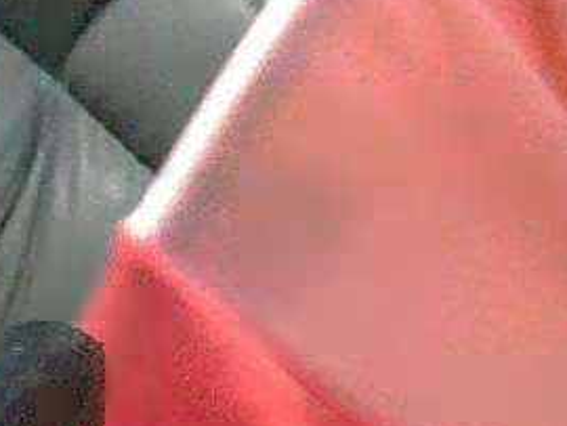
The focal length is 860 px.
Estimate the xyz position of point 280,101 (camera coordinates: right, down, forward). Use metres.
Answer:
(0.000, -0.019, 0.155)

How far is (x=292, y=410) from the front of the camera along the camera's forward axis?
16.9 cm

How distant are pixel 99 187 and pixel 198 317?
72.8 cm

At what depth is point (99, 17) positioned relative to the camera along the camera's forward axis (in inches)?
34.67

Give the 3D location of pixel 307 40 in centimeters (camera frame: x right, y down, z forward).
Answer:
(0.4, -3.0, 15.5)

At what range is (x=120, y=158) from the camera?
2.892 feet

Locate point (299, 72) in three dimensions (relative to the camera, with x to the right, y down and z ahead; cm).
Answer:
(0.3, -2.5, 15.5)

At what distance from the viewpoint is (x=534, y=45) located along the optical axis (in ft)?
0.565

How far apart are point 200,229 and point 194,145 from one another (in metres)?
0.015

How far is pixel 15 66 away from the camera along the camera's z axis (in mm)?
868

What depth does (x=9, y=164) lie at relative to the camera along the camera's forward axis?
32.92 inches

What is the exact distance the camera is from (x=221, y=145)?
6.03 inches

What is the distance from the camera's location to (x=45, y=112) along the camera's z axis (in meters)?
0.874

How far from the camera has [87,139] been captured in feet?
2.888

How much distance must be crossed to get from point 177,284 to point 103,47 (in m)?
0.761
